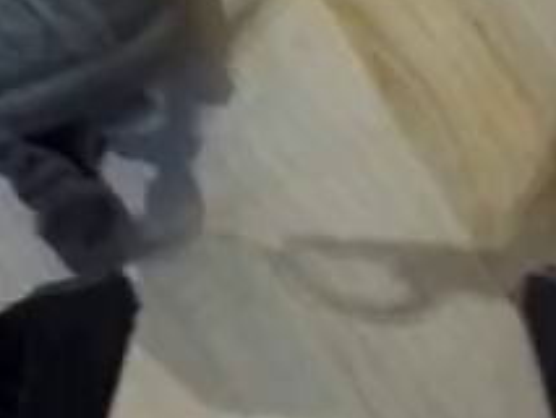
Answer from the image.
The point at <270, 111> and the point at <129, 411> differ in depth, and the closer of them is the point at <270, 111>.
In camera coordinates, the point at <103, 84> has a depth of 18.2 cm.
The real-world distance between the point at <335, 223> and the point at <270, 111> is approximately 3.0 cm.
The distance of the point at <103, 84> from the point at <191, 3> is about 4.0 cm.
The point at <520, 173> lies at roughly 20.2 cm from the camera.
